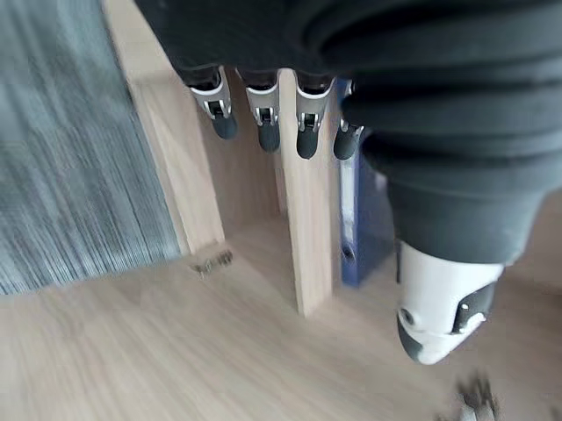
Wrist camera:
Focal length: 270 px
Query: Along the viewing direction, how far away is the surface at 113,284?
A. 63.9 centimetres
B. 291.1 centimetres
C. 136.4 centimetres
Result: A
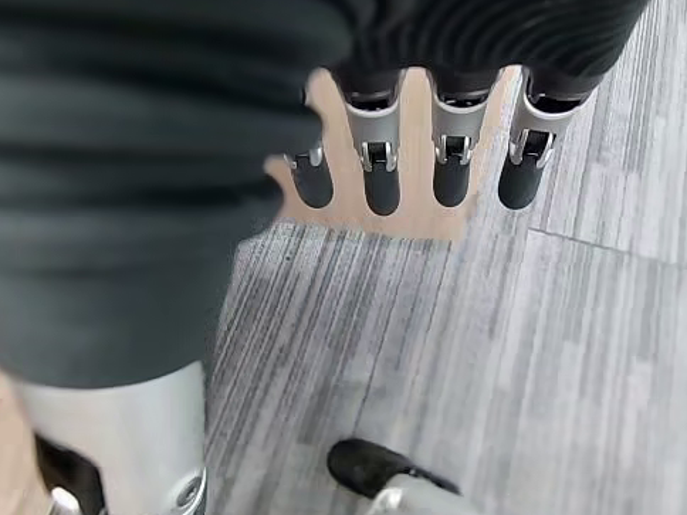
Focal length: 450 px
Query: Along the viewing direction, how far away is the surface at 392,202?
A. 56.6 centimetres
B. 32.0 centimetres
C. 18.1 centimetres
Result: C
